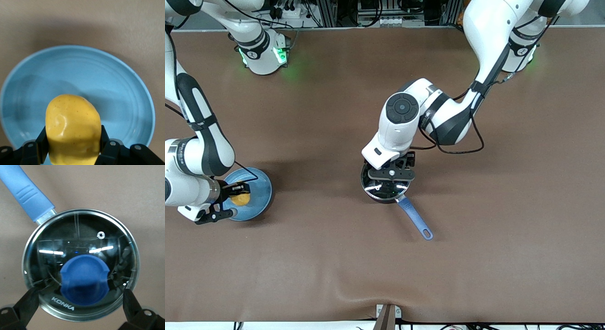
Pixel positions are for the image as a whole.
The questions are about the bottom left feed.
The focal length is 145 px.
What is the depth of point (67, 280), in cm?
16.7
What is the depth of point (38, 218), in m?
0.21
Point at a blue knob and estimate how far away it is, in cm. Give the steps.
Pixel: (85, 280)
Endpoints: (84, 254), (84, 305)
Size in the image = 305 − 254 = 51 px
Actual size ≈ 5.9 cm
Distance = focal length × actual size / size in the image = 145 × 5.9 / 51 = 16.8 cm
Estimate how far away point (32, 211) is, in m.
0.20
